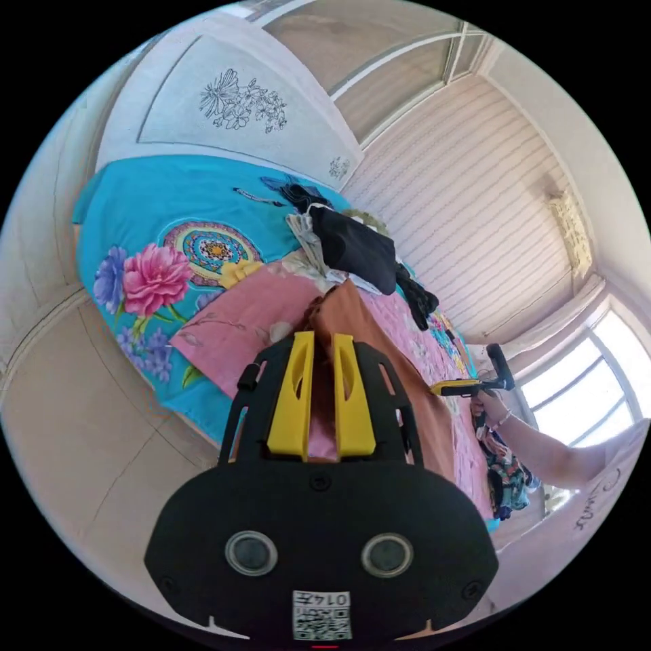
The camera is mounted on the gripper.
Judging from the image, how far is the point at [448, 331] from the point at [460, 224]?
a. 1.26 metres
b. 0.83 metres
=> a
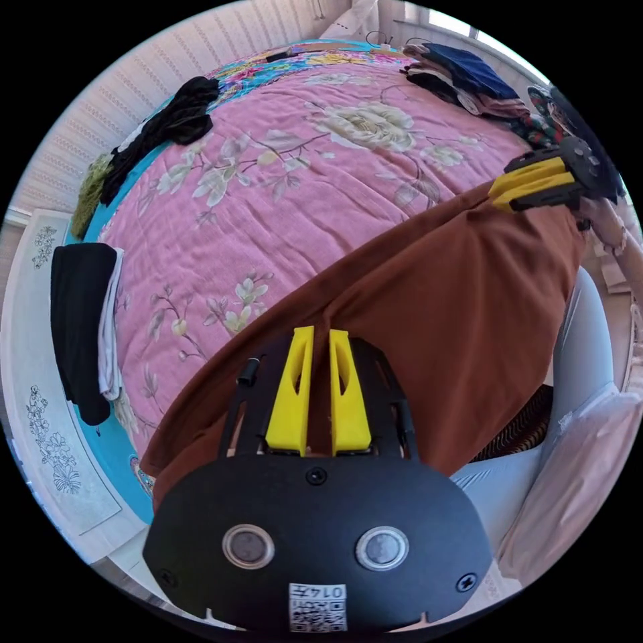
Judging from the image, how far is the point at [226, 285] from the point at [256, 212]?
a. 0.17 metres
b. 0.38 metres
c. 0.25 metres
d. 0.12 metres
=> d
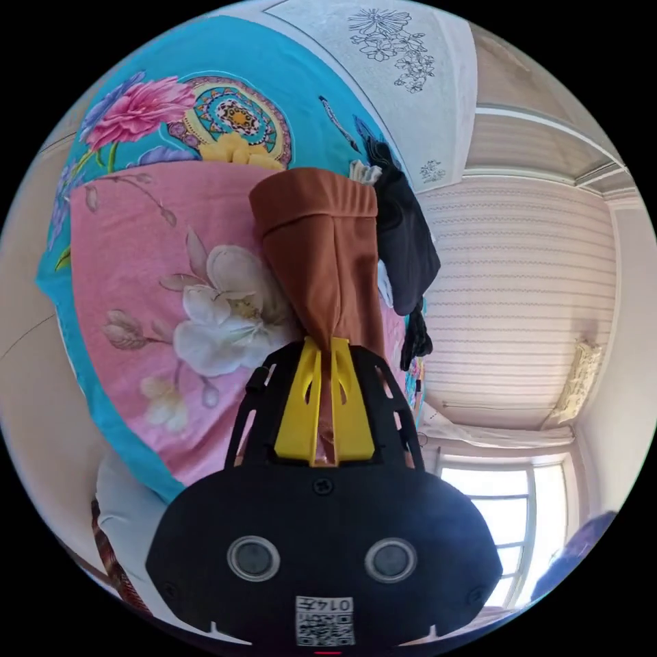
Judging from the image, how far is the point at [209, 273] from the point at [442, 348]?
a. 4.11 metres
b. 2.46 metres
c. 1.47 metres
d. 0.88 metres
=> b
